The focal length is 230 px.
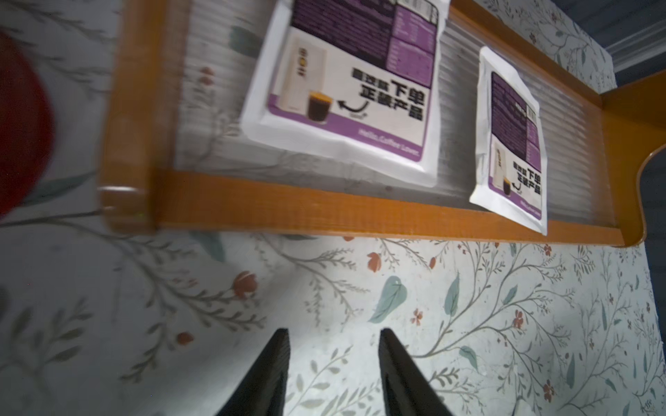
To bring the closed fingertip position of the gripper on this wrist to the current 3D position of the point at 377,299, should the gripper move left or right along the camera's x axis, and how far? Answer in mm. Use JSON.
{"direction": "right", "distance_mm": 29}

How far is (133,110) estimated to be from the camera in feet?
0.226

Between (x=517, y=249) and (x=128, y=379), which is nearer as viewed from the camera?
(x=128, y=379)

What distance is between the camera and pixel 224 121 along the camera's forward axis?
0.117m

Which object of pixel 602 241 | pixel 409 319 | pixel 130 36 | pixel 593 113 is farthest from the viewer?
pixel 593 113

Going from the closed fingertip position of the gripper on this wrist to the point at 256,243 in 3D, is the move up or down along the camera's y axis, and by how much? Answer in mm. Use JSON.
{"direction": "up", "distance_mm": 34}

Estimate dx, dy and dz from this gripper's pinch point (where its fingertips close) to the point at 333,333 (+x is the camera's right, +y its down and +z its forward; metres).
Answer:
(0.001, 0.016, 0.036)

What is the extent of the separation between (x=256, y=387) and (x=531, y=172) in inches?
9.52

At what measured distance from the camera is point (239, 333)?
11.0 cm

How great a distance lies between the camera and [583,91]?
0.961ft

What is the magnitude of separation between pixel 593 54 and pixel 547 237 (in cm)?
41.1

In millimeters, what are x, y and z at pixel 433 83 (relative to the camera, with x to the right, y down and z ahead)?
(55, -63, 127)

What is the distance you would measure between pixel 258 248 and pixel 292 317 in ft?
0.126

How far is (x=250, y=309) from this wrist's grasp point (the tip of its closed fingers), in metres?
0.044

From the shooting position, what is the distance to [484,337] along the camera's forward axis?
0.615ft

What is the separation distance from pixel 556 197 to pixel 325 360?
0.991 feet

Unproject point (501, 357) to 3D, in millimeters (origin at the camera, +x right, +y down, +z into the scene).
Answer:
(141, 117, 194)

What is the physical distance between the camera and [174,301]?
0.329ft

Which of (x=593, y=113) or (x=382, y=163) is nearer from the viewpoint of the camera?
(x=382, y=163)

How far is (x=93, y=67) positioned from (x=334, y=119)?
0.337 feet

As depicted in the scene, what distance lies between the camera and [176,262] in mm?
102

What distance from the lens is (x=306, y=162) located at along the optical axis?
0.135 metres

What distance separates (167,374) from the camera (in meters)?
0.096

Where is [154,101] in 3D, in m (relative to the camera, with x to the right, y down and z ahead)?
(-0.054, -0.030, 0.071)

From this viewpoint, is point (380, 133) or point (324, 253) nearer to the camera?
point (380, 133)

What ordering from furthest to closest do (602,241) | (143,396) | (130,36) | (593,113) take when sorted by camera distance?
(593,113) → (602,241) → (143,396) → (130,36)

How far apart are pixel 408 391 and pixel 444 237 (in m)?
0.100
